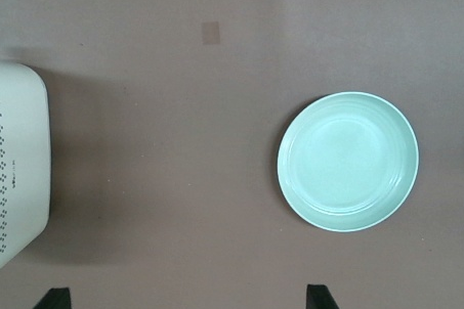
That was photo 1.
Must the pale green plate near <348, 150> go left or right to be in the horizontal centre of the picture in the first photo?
left
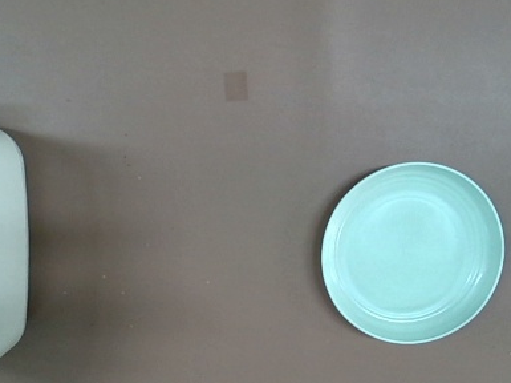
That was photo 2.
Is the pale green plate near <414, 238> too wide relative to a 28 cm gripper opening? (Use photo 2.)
no
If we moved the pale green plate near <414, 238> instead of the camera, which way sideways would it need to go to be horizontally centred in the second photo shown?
left
